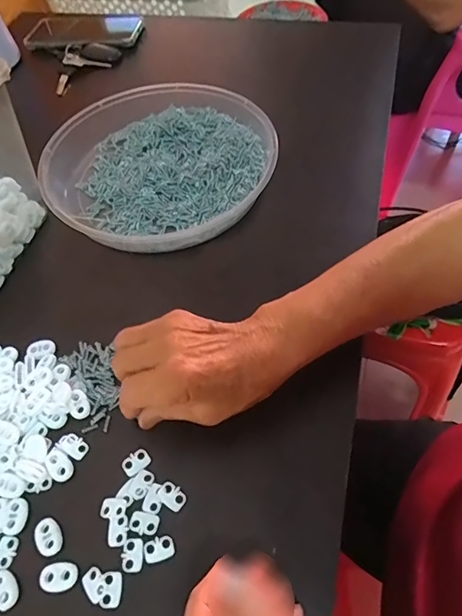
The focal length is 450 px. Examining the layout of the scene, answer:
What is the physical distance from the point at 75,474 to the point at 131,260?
0.637 ft

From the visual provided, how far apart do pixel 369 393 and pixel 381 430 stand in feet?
2.033

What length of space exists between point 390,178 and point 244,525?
106.7 cm

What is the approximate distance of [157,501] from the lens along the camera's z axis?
0.984ft

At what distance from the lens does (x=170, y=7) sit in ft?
2.403

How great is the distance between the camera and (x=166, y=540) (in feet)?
0.941

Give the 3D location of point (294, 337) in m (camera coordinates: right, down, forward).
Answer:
(0.041, 0.019, 0.292)

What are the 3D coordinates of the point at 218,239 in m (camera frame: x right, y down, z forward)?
(-0.012, -0.065, 0.424)

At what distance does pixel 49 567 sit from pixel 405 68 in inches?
42.58

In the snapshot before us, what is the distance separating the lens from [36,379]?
13.65 inches

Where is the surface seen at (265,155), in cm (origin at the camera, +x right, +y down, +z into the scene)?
(3.5, -15.6, 46.1)

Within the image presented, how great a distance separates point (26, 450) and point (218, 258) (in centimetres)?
22.1

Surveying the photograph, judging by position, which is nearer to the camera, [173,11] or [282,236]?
[282,236]

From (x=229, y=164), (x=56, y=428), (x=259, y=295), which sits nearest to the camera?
(x=56, y=428)

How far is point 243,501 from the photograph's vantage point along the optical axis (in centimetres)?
30.0

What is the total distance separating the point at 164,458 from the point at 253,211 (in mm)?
240

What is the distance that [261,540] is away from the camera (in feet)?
0.931

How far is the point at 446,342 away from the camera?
70.0 cm

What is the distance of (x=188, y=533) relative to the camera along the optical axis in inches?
11.41

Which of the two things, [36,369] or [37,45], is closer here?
[36,369]

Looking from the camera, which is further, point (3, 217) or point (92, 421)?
point (3, 217)

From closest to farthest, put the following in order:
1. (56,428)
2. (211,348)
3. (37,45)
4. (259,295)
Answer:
(211,348), (56,428), (259,295), (37,45)

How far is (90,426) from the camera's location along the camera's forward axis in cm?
33.2
